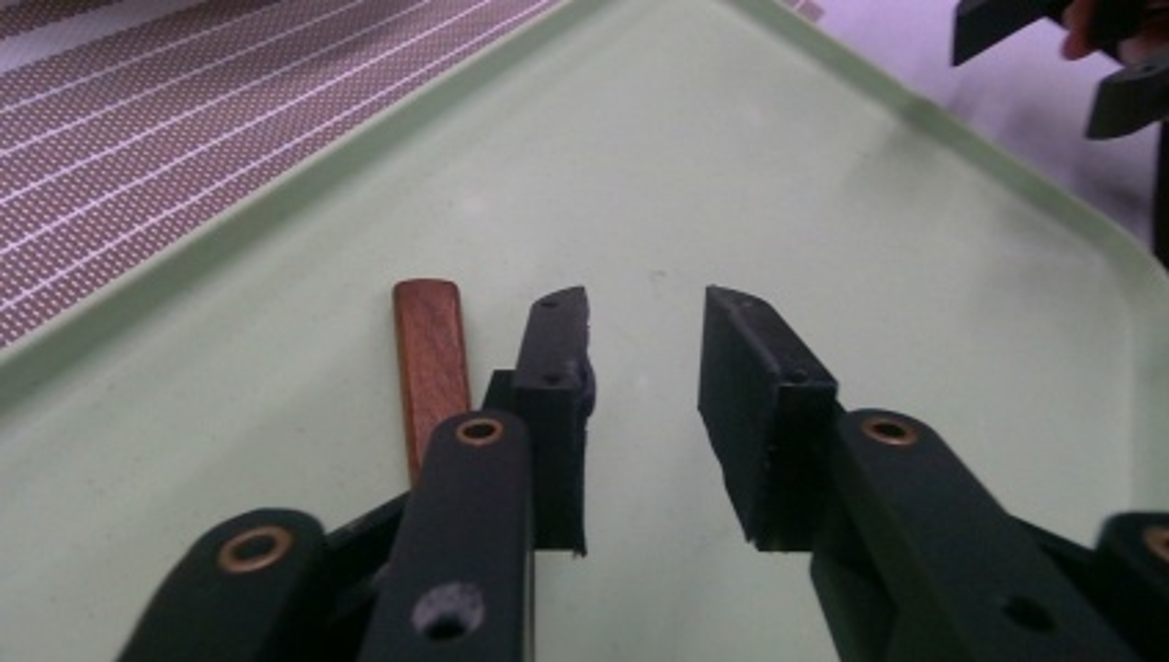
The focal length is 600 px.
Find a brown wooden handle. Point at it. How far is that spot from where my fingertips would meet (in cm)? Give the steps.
Where the fingertips would meet: pixel (638, 341), depth: about 11.2 cm
Brown wooden handle: pixel (428, 313), depth: about 15.0 cm
Forward = object depth - fingertip depth = 15.0 - 11.2 = 3.8 cm
Right of the fingertips: about -4.9 cm
Down from the fingertips: about -0.7 cm
Distance = sqrt(forward^2 + right^2 + down^2) = sqrt(3.8^2 + (-4.9)^2 + (-0.7)^2) = 6.2 cm
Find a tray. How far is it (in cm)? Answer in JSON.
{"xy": [668, 147], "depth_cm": 21.7}
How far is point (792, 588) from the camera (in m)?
0.149
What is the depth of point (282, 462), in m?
0.130
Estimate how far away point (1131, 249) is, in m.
0.256
